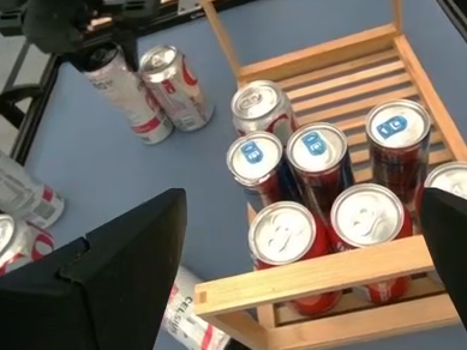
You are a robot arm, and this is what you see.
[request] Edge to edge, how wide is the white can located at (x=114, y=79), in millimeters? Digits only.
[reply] 49
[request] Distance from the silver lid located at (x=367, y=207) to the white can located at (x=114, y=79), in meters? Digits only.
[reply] 0.385
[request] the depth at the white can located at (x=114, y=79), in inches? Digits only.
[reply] 20.6
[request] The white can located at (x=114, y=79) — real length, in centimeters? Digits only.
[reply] 16.1
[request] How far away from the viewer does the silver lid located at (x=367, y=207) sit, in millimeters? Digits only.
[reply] 297
